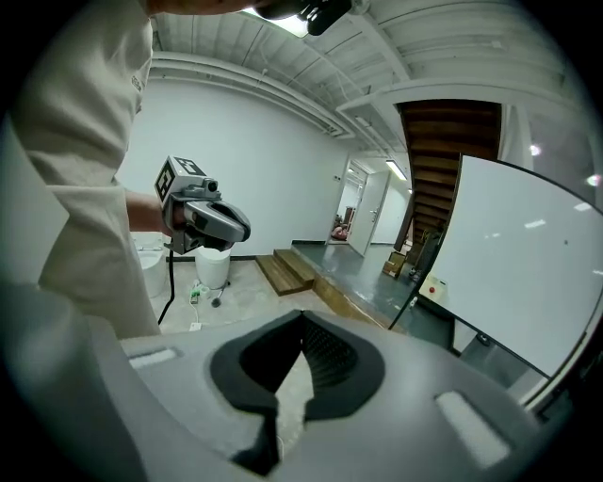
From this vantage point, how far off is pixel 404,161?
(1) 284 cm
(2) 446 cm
(1) 284 cm
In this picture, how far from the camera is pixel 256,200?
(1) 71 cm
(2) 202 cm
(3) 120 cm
(2) 202 cm
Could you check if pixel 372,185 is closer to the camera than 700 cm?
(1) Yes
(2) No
(1) Yes
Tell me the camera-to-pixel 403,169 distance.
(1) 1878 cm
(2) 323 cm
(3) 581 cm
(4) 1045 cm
(2) 323 cm
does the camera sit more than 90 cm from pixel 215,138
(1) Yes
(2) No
(1) Yes
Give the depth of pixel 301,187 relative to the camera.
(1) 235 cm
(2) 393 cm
(1) 235 cm
